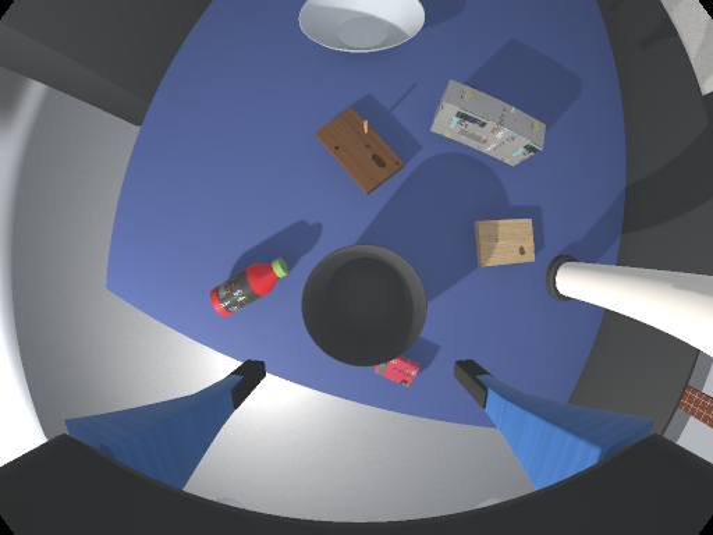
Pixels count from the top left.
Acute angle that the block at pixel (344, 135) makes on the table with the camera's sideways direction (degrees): 51
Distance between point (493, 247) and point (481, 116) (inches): 8.4
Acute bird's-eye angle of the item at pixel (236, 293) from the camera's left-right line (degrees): 27
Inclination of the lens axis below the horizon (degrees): 85
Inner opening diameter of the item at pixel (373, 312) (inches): 6.7
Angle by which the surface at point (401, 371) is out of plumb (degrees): 89
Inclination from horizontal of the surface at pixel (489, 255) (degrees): 1
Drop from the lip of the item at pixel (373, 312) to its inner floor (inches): 3.4
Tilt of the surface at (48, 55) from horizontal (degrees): 89
